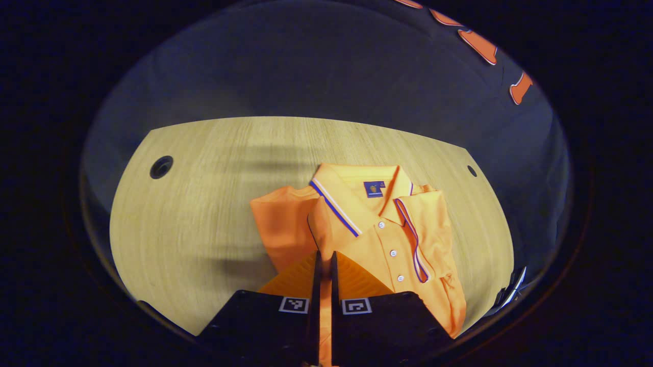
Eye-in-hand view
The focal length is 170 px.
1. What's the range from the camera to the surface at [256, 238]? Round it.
I'd estimate 0.17m.
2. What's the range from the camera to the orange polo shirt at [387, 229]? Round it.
I'd estimate 0.20m.
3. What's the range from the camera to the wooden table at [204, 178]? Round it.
I'd estimate 0.19m.
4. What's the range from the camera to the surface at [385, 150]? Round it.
I'd estimate 0.31m.
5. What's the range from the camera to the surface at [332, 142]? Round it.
I'd estimate 0.29m.
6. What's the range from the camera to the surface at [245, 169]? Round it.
I'd estimate 0.21m.
